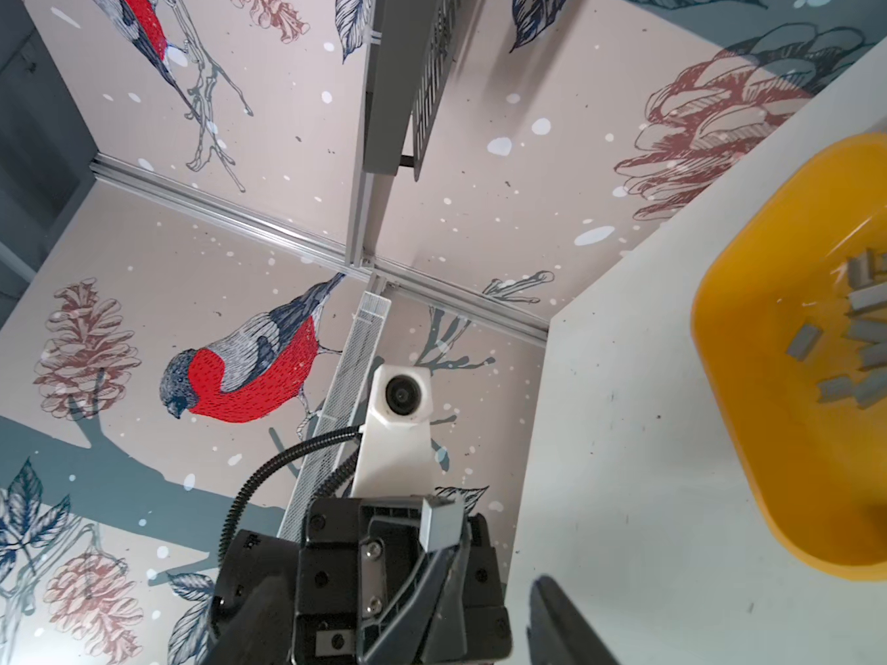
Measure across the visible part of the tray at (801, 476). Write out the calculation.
Actual size ~ 24.4 cm
Edge pixels: (865, 135), (865, 579)
Size in the image = 579 - 135 = 444 px
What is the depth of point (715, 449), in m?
0.395
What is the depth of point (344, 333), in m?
0.866
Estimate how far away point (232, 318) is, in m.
0.834
